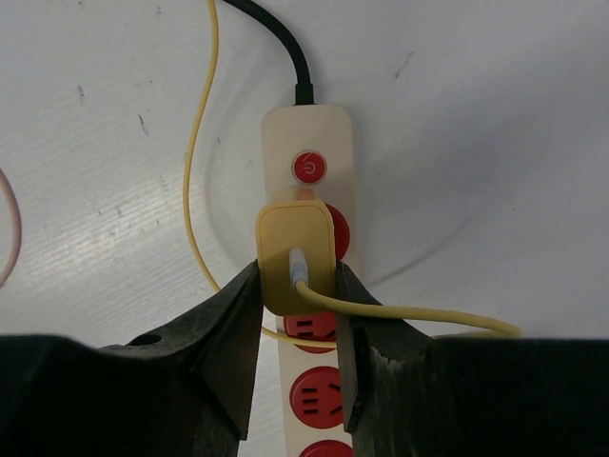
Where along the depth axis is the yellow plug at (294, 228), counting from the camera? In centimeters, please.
13.2 cm
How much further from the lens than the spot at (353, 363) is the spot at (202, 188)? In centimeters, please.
12.5 cm
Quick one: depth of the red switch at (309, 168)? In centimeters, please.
18.7 cm
